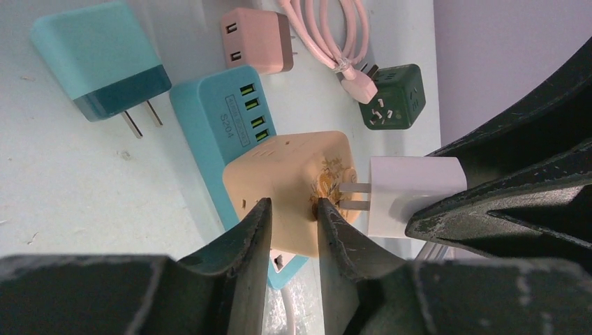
### From the camera's view, to catch the blue power strip before it topples sideways into the plug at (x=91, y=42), put the support on its right or left side? Answer in JSON.
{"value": "left"}

### Measured horizontally, which is nearer the right border of the photo: the plug or the blue power strip? Answer in JSON.
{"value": "the blue power strip"}

